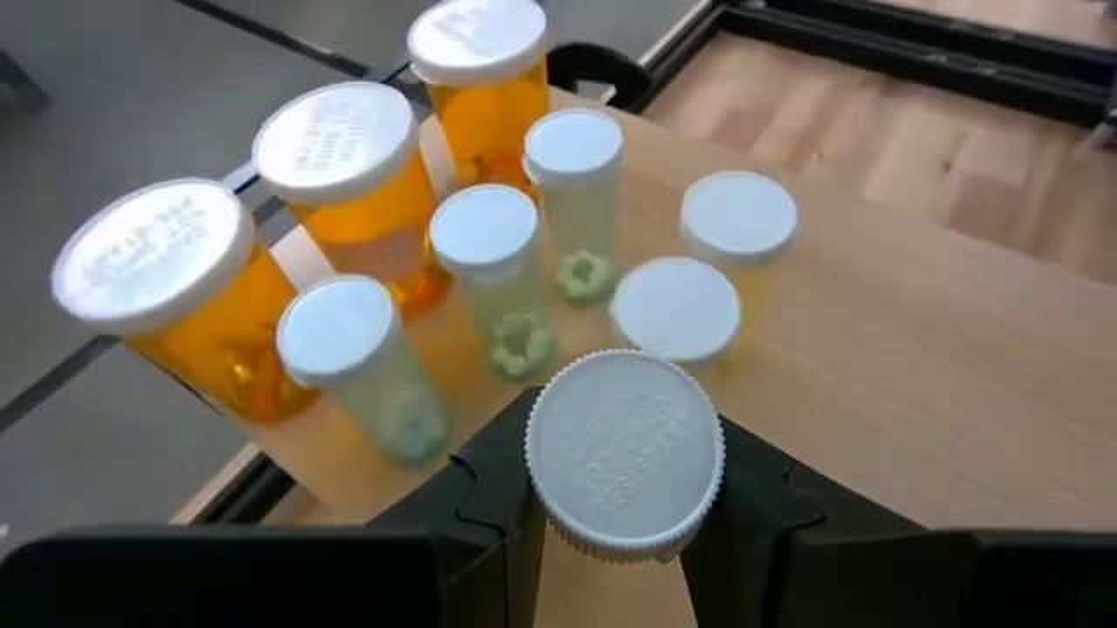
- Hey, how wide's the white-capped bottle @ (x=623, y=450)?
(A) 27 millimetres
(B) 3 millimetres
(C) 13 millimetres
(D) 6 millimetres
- A
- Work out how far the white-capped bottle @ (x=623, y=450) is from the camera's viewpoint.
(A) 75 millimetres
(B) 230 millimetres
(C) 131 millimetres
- A
